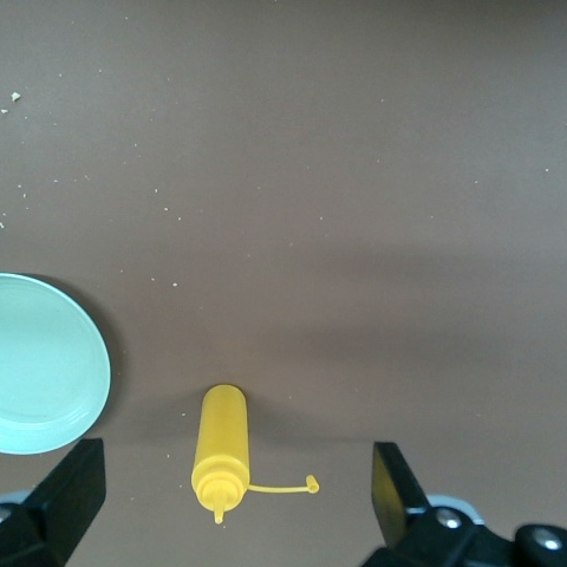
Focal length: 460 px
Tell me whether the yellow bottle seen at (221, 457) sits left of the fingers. Yep.
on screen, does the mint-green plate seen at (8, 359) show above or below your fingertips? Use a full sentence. The mint-green plate seen at (8, 359) appears above the fingertips in the picture.
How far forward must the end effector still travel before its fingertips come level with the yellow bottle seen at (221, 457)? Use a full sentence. The approach depth from the fingertips to the yellow bottle seen at (221, 457) is about 19.8 centimeters.
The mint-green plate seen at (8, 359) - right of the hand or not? Nope.
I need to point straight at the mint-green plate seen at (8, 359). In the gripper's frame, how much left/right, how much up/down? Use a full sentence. In the tool frame, pointing the fingers straight at the mint-green plate seen at (8, 359) calls for a shift of 26.6 centimeters left and 5.5 centimeters down.
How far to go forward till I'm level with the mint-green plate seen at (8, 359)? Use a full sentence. The axial distance from the jaws to the mint-green plate seen at (8, 359) is 31.4 centimeters.
